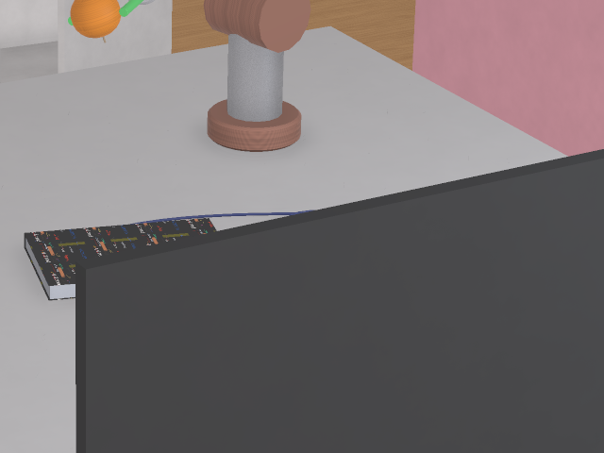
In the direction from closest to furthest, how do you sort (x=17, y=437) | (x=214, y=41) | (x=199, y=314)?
(x=199, y=314) → (x=17, y=437) → (x=214, y=41)

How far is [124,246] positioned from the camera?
3337 mm

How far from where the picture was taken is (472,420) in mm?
2704

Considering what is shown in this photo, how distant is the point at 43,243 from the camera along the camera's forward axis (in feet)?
10.960

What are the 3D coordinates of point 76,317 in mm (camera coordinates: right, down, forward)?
(-201, 81, 2426)

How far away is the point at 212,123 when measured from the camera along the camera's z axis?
12.170 ft

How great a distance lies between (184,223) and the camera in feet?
11.190

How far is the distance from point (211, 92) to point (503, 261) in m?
1.314

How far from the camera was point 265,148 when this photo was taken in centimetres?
369.1

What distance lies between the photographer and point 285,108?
375.4 cm

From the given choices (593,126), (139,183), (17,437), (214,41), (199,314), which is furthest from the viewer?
(214,41)

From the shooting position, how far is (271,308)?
2.517 m

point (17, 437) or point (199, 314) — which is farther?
point (17, 437)

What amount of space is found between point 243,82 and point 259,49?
53 millimetres

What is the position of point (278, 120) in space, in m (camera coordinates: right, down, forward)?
(-0.032, -0.145, 3.710)

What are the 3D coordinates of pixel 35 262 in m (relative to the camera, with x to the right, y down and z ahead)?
(-0.325, 0.044, 3.316)

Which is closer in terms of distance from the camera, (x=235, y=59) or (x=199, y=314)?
(x=199, y=314)

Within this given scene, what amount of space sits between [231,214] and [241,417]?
3.150 feet

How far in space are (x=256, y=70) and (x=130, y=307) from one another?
1.277 metres

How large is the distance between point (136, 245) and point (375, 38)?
278.5 centimetres

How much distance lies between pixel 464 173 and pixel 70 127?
553 mm

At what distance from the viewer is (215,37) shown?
6.039 metres
